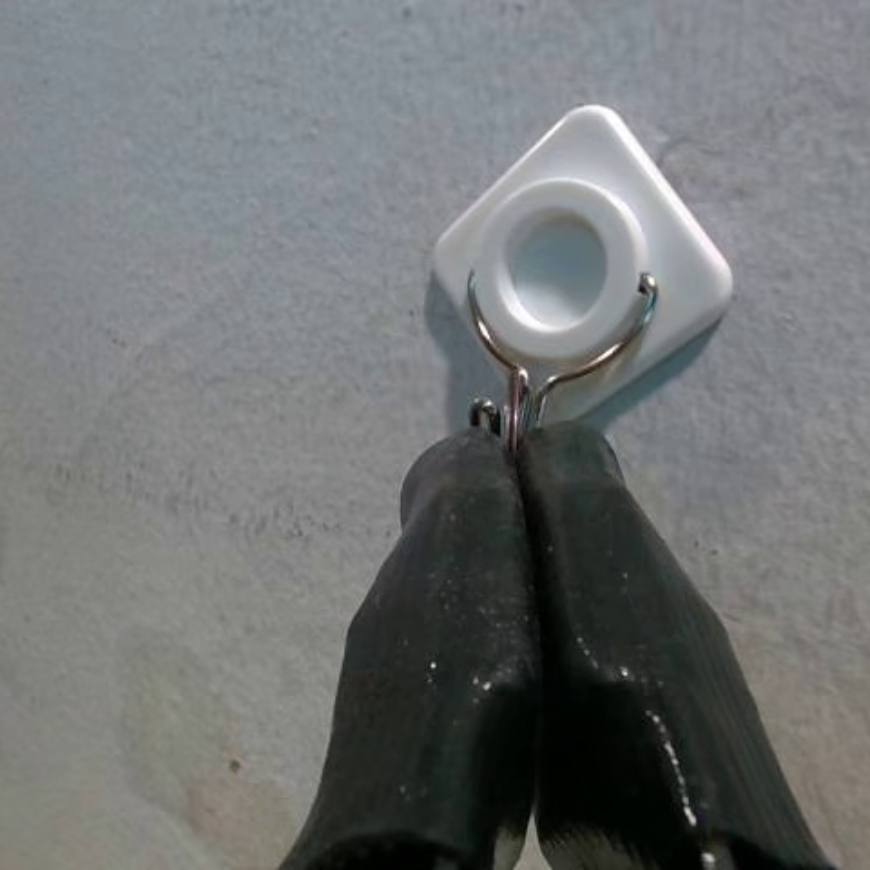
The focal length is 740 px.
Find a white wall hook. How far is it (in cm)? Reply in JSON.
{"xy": [584, 218], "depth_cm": 11.4}
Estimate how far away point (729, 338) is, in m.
0.110
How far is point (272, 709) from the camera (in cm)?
18.1
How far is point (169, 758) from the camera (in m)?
0.208
